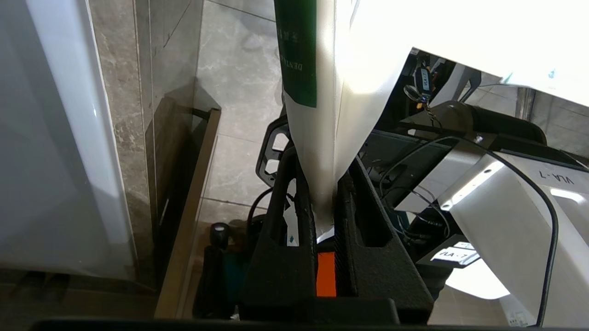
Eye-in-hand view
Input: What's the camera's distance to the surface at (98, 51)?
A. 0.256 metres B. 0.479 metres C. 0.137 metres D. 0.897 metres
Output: B. 0.479 metres
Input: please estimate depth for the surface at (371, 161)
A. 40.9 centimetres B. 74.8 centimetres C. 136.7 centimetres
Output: A. 40.9 centimetres
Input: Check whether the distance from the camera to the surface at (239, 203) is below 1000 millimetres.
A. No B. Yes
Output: A. No
